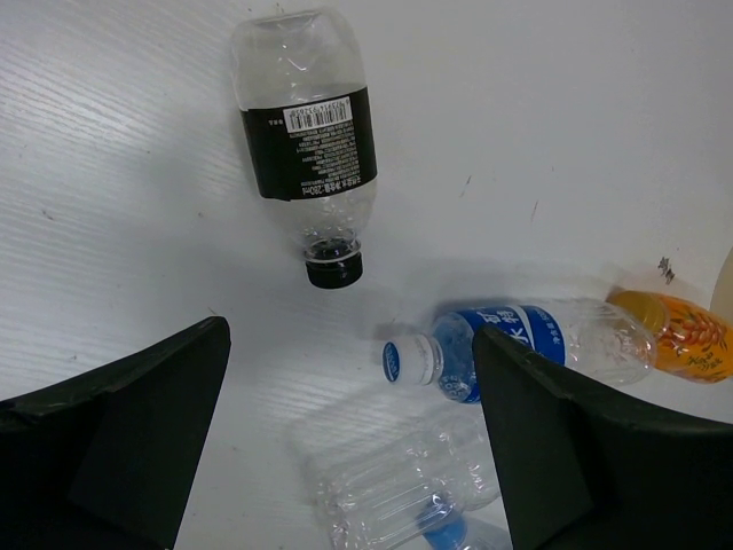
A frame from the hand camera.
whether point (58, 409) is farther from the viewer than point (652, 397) no
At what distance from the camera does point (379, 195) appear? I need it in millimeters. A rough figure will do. 281 mm
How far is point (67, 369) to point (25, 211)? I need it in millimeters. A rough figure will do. 84 mm
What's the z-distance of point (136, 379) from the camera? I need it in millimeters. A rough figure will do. 93 mm
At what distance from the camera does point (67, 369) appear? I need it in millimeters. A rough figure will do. 237 mm
